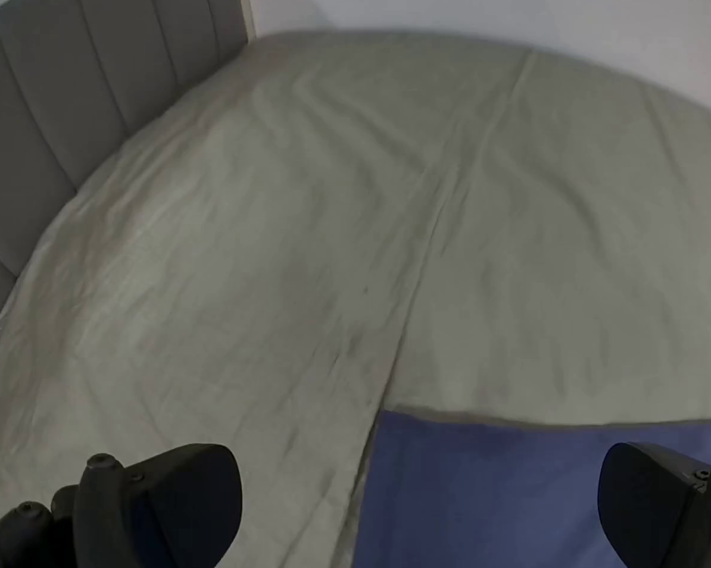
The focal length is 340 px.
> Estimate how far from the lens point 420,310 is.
24.6 centimetres
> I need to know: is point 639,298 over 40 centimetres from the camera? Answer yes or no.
No
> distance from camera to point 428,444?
19.2 centimetres
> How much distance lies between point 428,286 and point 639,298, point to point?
19.3 centimetres
